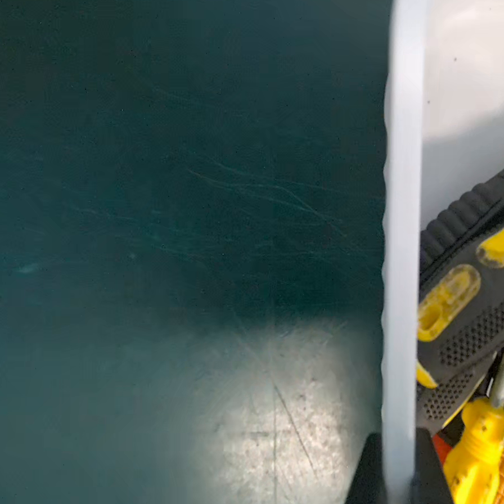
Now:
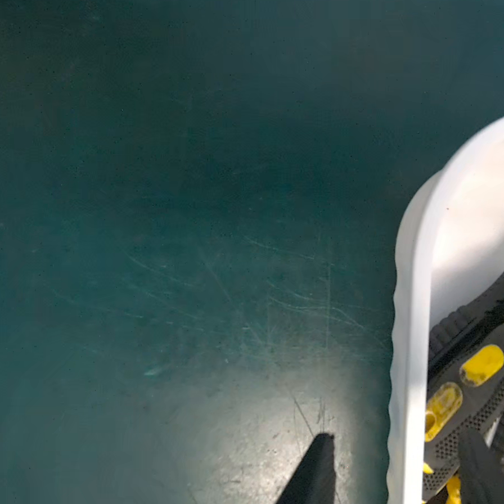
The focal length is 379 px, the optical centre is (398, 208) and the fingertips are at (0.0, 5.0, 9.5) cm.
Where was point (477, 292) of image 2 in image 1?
[500, 167]
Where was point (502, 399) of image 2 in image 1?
out of view
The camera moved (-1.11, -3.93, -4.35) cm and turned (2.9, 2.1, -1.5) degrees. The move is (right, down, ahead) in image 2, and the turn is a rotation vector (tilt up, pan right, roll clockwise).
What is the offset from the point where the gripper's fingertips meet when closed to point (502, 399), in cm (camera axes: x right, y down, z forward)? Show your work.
In image 1: out of view, so can't triangulate
Estimated depth ≈ 15.2 cm
Right of the camera ≈ 4.2 cm
Down from the camera ≈ 7.1 cm
From the fingertips = (right, down, depth) - fingertips = (4.2, 7.1, 15.2) - (0.0, 5.0, 9.5) = (4.2, 2.1, 5.7) cm
Between the fingers? no
